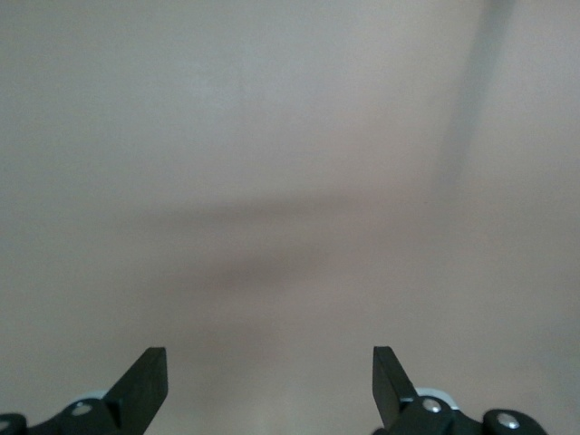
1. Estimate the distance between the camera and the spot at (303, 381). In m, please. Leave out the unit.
0.61
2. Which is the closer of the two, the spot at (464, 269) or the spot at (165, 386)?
spot at (165, 386)
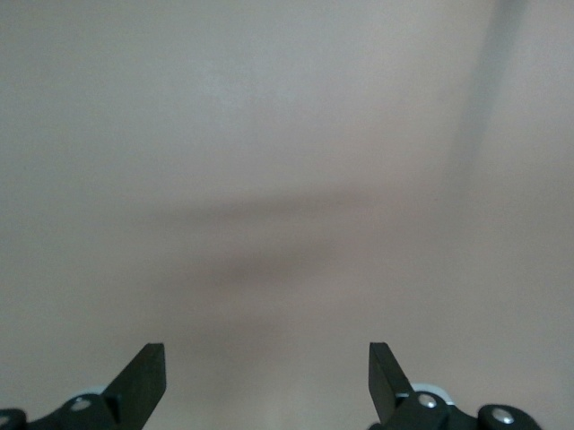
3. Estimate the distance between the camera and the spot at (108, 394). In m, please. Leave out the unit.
0.11
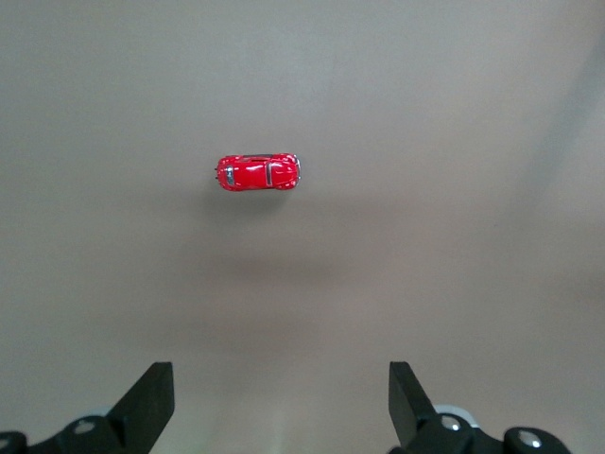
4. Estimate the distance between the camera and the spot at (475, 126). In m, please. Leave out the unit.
0.49
